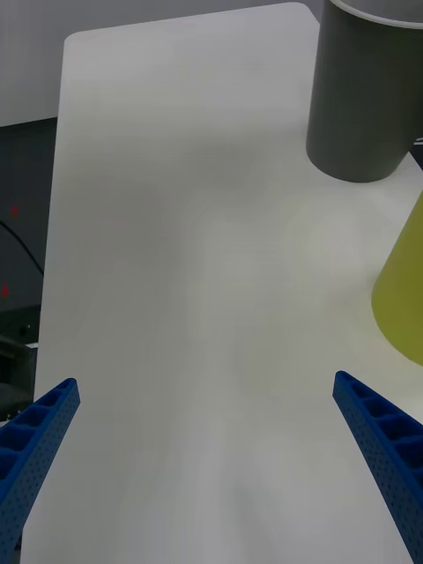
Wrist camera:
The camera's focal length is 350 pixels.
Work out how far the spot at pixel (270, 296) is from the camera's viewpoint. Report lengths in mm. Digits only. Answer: 443
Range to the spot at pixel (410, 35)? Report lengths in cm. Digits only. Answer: 35.9
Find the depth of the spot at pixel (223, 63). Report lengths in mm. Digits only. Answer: 729
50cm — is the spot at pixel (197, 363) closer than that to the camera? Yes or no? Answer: yes
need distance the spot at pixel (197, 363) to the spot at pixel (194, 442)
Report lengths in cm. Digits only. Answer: 8.4
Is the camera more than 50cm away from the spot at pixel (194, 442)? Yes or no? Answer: no
